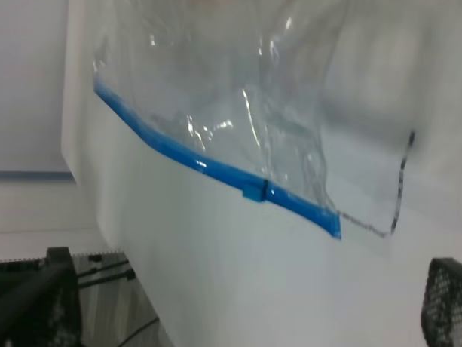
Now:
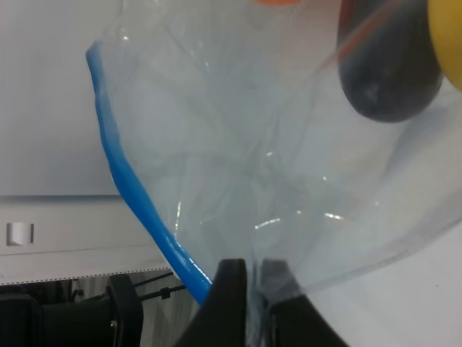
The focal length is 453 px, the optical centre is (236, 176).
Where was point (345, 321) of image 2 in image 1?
[229, 277]
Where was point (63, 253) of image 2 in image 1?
[24, 234]
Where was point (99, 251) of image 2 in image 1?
[61, 232]
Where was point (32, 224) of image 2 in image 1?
out of view
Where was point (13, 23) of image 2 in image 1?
out of view
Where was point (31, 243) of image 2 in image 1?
out of view
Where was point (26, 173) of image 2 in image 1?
out of view
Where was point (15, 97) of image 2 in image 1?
out of view
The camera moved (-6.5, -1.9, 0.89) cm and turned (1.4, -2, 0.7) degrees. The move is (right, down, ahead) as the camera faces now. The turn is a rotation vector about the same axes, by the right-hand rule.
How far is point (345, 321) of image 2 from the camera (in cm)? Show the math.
In image 1: (229, 277)
Lens distortion: small
With the camera's turn undone = (229, 277) rotated by (-1.4, 2, -0.7) degrees = (246, 289)
Shift in x = 246 − 345 = -99 px
Pixels from centre = 246 − 236 = 10 px
Depth = (focal length × move right − pixels from centre × move ahead) / shift = (453 × (-6.5) − 10 × 0.89) / (-99) = (-2944.5 − 8.9) / (-99) = -2953.4 / (-99) = 29.8 cm
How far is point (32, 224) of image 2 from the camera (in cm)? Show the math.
In image 1: out of view, so can't triangulate
Depth by eye ≈ 134.6 cm
